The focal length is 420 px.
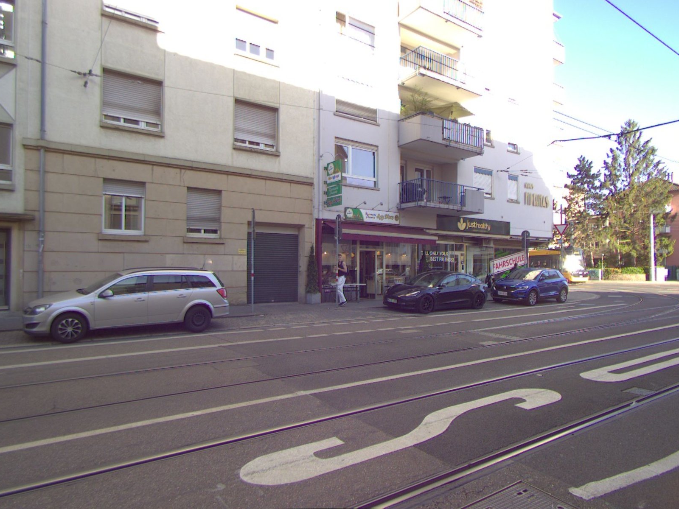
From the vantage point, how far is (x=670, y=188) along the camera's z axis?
59.6m

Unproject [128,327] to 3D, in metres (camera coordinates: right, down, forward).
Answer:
(-5.11, 1.70, 9.99)

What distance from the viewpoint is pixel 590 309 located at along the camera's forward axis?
13761mm

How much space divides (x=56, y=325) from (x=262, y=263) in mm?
7919

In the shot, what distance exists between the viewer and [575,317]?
38.6 feet

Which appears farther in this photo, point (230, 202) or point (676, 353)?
point (230, 202)

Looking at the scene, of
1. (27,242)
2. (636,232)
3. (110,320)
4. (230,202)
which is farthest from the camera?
(636,232)

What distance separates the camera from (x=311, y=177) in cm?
1669

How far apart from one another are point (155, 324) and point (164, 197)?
4.54 m

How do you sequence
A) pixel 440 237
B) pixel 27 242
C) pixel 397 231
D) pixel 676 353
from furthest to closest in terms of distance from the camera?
pixel 440 237, pixel 397 231, pixel 27 242, pixel 676 353

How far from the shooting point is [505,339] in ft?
27.3

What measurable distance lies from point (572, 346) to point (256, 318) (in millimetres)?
7746

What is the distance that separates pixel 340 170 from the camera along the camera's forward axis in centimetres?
1764

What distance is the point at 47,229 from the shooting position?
11.6m

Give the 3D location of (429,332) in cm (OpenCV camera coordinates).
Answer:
(195, 164, 915)

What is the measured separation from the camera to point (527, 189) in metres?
25.2

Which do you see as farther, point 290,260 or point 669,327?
point 290,260

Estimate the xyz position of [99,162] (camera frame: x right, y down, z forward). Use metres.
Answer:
(-7.20, -2.65, 12.40)

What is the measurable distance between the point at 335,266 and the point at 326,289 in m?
2.52

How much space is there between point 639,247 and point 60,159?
72768mm

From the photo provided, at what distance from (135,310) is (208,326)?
1.80 m

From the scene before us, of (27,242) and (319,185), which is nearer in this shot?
(27,242)

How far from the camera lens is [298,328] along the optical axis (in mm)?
10280
